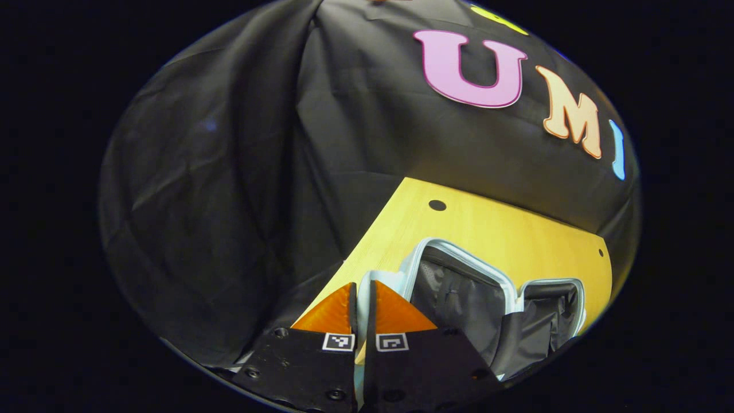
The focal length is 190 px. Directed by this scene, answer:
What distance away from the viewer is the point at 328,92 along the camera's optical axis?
19.01 inches

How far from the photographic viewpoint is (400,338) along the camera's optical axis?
64mm

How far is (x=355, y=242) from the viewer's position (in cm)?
86.8

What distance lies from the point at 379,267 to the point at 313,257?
512 millimetres

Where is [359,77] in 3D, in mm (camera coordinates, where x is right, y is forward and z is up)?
(-21, 428, 471)

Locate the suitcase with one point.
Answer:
(459, 287)

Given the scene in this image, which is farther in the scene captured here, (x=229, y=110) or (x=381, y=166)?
(x=381, y=166)

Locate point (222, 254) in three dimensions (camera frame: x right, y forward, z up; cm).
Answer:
(-39.4, 37.4, -13.7)

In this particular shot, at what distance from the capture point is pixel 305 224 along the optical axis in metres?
0.693

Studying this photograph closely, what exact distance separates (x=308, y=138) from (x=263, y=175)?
8.91 inches

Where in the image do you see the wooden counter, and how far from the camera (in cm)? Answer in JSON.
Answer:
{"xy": [487, 223], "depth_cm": 42.7}

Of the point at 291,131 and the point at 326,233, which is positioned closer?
the point at 291,131

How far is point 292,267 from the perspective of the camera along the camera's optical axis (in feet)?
2.200

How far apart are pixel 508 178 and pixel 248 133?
777mm

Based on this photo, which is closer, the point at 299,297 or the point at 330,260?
the point at 299,297

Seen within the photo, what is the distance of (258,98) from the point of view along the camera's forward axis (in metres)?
0.344

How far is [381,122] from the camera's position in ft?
1.714

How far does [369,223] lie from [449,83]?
0.675 metres

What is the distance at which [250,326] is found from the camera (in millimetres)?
461
